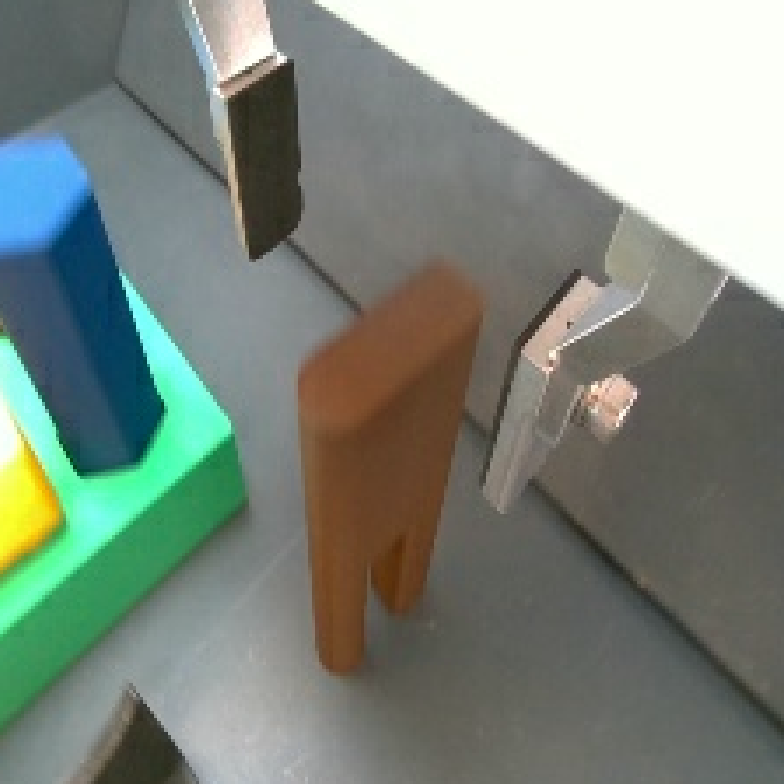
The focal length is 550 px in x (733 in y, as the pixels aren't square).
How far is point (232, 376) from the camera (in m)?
0.350
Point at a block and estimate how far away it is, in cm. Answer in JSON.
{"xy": [379, 407], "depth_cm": 15.0}
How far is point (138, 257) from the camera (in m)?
0.400
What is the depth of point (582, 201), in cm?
29.1
